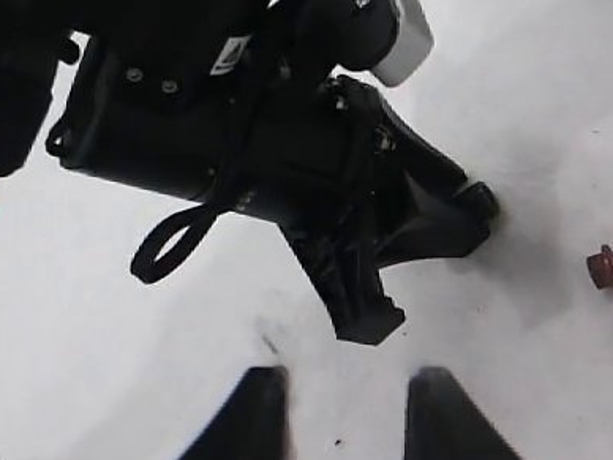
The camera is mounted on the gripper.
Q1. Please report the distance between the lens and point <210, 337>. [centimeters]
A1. about 46.0 centimetres

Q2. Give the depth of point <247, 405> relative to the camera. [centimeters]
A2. about 10.2 centimetres

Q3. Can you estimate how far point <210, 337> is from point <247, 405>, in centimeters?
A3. about 36.3 centimetres

